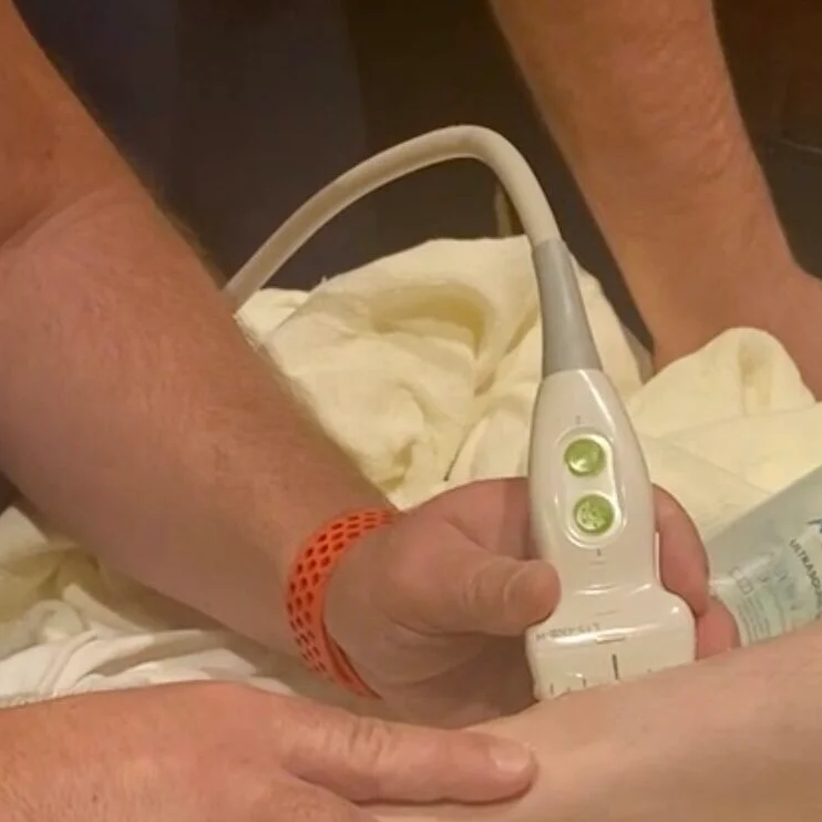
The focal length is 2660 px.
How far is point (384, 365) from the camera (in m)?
0.994
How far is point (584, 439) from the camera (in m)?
0.832
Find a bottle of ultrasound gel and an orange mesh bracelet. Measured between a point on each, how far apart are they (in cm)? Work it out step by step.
Bottle of ultrasound gel: at (820, 538), depth: about 89.2 cm
Orange mesh bracelet: at (317, 592), depth: about 88.4 cm
Difference in the image plane: about 16.9 cm
Depth difference = 89.2 - 88.4 = 0.8 cm
Distance = sqrt(difference in the image plane^2 + depth difference^2) = sqrt(16.9^2 + 0.8^2) = 16.9 cm
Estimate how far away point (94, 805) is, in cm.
77.9
